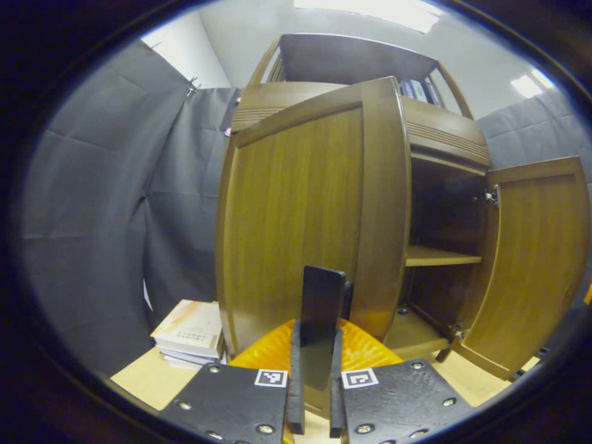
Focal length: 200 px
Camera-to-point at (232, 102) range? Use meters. 1.07
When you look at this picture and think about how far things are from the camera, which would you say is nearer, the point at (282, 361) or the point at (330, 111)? point at (282, 361)
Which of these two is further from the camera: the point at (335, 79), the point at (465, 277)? point at (335, 79)
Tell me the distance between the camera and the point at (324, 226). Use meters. 0.17
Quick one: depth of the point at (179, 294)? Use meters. 0.85
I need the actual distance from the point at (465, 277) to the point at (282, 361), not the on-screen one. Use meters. 0.53
